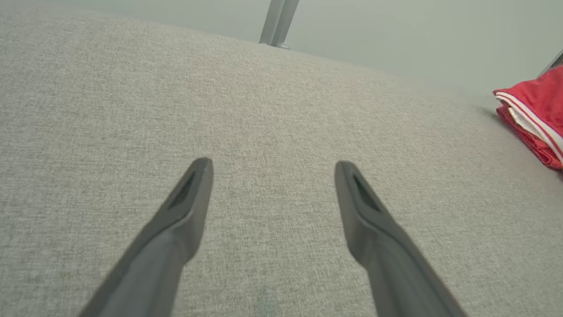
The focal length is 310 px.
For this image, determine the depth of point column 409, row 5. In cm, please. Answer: ~73.0 cm
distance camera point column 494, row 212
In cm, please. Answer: ~25.8 cm
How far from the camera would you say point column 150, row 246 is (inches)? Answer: ~2.8 in
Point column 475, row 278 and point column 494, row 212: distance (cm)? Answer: ~8.3 cm
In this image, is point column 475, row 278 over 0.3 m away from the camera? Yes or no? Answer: No
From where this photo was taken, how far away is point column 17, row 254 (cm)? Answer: ~12.0 cm
